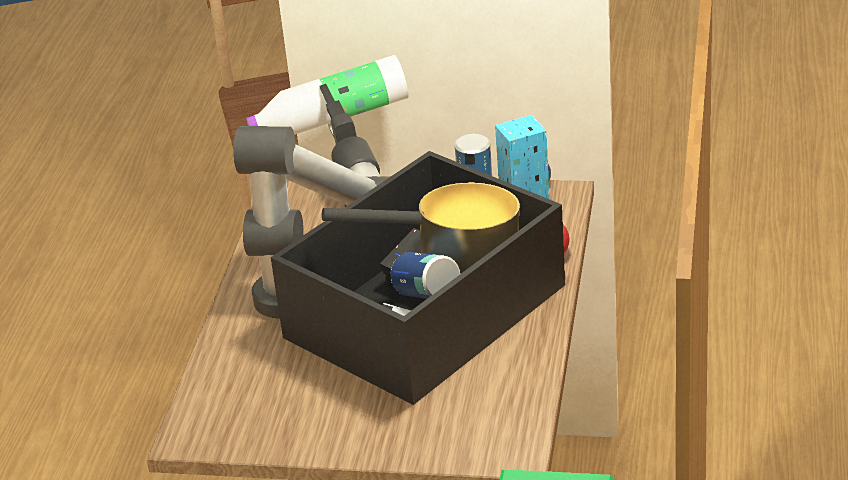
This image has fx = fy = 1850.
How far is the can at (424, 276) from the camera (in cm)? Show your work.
Physical size ≈ 7.0 cm
Edges: (422, 297), (427, 254)
Apparent size = sqrt((427 - 422)^2 + (297 - 254)^2) = 43 px
Distance = focal length * physical size / apparent size = 1850 * 7.0 / 43 = 301.2 cm
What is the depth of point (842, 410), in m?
4.222
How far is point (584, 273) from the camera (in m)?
3.954
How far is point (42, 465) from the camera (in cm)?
427.9
